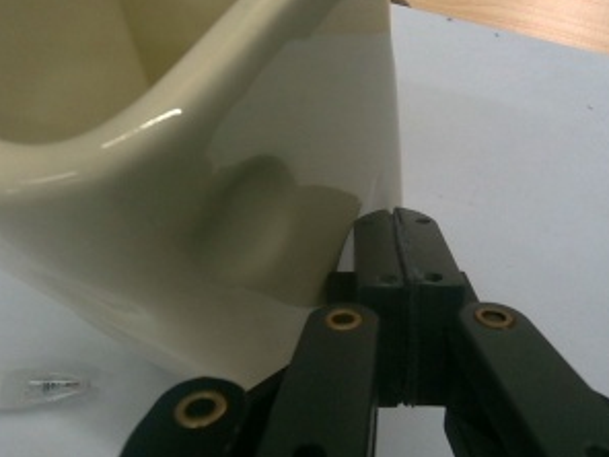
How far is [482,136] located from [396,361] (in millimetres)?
143

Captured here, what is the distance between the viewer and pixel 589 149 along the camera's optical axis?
0.179 metres

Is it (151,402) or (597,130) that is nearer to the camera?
(151,402)

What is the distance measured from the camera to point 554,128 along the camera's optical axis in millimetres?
187

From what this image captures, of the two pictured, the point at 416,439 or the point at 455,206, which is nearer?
the point at 416,439

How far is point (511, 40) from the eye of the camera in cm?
21.9

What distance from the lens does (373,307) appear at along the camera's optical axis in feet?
0.254

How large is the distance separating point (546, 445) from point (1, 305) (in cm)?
18.3

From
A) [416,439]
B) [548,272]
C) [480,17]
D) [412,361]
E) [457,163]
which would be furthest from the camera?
[480,17]

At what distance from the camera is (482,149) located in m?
0.185

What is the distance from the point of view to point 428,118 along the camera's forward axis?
197 millimetres

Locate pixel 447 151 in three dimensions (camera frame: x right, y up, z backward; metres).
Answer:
(0.061, 0.033, -0.186)

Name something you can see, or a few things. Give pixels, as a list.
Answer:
- cream glazed square cup [225, 182]

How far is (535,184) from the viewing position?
173 millimetres

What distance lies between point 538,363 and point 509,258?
0.110 m

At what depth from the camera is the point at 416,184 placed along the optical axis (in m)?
0.179

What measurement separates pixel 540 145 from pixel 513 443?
0.165 metres

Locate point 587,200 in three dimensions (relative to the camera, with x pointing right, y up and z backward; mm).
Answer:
(113, 11, -167)
